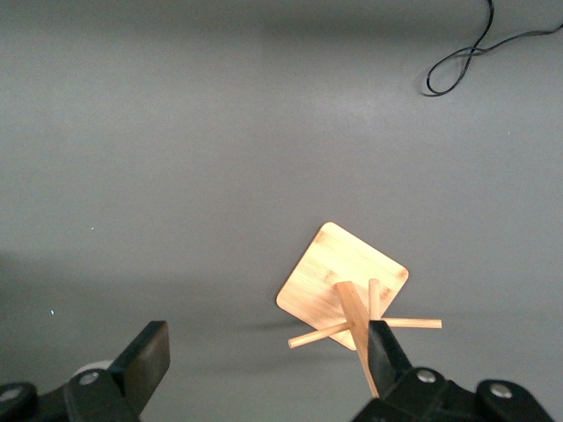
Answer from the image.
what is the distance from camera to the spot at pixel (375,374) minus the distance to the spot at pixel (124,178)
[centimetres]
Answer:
-40.2
